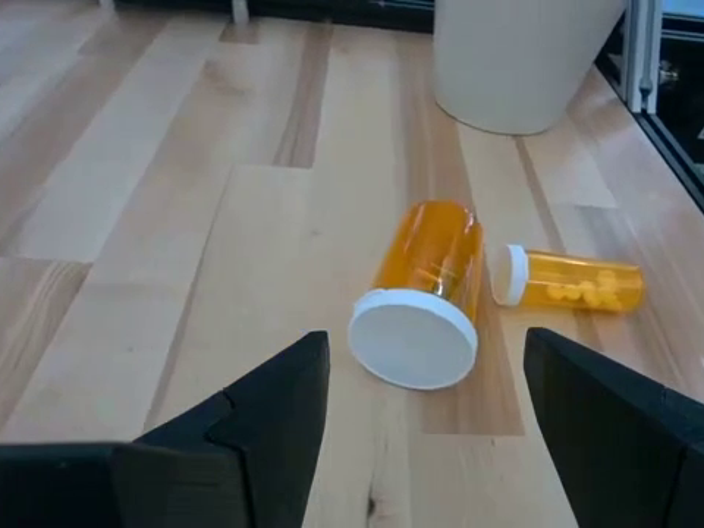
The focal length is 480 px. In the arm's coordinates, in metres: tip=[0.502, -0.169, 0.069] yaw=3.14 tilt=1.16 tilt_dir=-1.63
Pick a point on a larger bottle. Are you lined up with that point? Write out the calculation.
Larger bottle: pixel (421, 279)
Spot straight below the gripper: (387, 475)
Error right in the picture ≈ 0.007 m
Error up in the picture ≈ 0.053 m
Picture right, in the arm's axes = (cos(yaw), sin(yaw)) = (cos(3.14), sin(3.14)) = (-1.000, 0.002)
Picture up, in the arm's axes = (-sin(yaw), cos(yaw)) = (-0.002, -1.000)
Move = error right × picture right + error up × picture up = 0.007 × (-1.000, 0.002) + 0.053 × (-0.002, -1.000) = (-0.007, -0.053) m
Target = tip + move = (0.502, -0.169) + (-0.007, -0.053) = (0.495, -0.222) m
Distance to move = √((-0.007)² + (-0.053)²) = 0.053 m
Lined up (within 0.02 m)? 0.053 ≥ 0.02, so no
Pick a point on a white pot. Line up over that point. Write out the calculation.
White pot: pixel (525, 59)
Spot straight below the gripper: (387, 475)
Error right in the picture ≈ 0.074 m
Error up in the picture ≈ 0.220 m
Picture right, in the arm's axes = (cos(yaw), sin(yaw)) = (cos(3.14), sin(3.14)) = (-1.000, 0.002)
Picture up, in the arm's axes = (-sin(yaw), cos(yaw)) = (-0.002, -1.000)
Move = error right × picture right + error up × picture up = 0.074 × (-1.000, 0.002) + 0.220 × (-0.002, -1.000) = (-0.074, -0.220) m
Target = tip + move = (0.502, -0.169) + (-0.074, -0.220) = (0.428, -0.389) m
Distance to move = √((-0.074)² + (-0.220)²) = 0.232 m
Lined up to begin with (within 0.02 m)? 0.232 ≥ 0.02, so no
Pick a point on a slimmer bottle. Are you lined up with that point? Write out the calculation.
Slimmer bottle: pixel (571, 279)
Spot straight below the gripper: (387, 475)
Error right in the picture ≈ 0.078 m
Error up in the picture ≈ 0.080 m
Picture right, in the arm's axes = (cos(yaw), sin(yaw)) = (cos(3.14), sin(3.14)) = (-1.000, 0.002)
Picture up, in the arm's axes = (-sin(yaw), cos(yaw)) = (-0.002, -1.000)
Move = error right × picture right + error up × picture up = 0.078 × (-1.000, 0.002) + 0.080 × (-0.002, -1.000) = (-0.078, -0.080) m
Target = tip + move = (0.502, -0.169) + (-0.078, -0.080) = (0.424, -0.249) m
Distance to move = √((-0.078)² + (-0.080)²) = 0.112 m
Lined up (within 0.02 m)? 0.112 ≥ 0.02, so no
